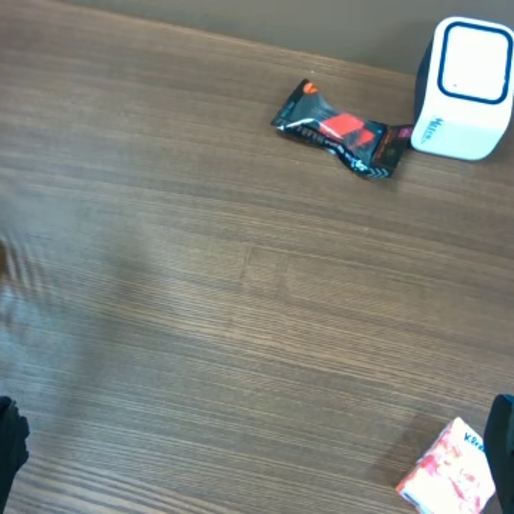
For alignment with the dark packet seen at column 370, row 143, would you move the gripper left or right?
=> right
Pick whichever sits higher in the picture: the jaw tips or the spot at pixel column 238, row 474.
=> the jaw tips
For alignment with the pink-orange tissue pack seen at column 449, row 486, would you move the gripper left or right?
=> right
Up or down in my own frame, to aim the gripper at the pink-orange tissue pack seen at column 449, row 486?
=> down
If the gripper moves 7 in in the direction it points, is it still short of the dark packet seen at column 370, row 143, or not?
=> yes
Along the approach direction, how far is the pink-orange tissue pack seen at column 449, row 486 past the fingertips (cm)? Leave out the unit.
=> 15.9
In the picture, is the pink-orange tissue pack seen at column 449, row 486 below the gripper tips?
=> yes
